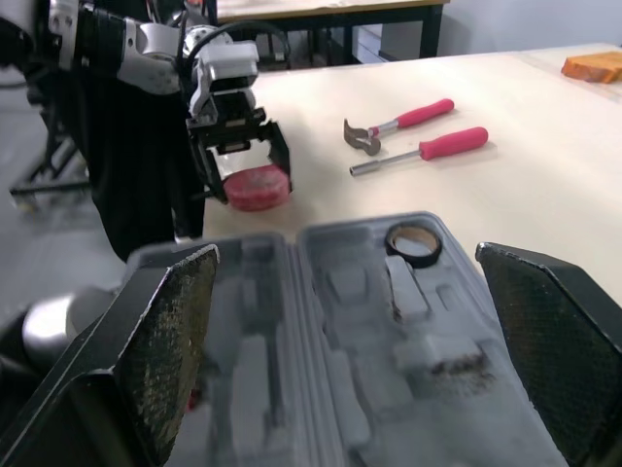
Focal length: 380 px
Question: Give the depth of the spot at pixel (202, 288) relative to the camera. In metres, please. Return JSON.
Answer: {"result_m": 0.089}

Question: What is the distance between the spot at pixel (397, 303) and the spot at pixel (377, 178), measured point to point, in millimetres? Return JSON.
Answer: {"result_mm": 184}

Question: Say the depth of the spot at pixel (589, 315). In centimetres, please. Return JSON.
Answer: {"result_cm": 6.1}

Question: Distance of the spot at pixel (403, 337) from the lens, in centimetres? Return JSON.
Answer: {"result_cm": 25.0}

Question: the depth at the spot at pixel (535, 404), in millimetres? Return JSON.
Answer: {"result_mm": 75}

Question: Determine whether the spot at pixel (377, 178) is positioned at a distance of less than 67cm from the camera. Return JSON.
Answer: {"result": true}

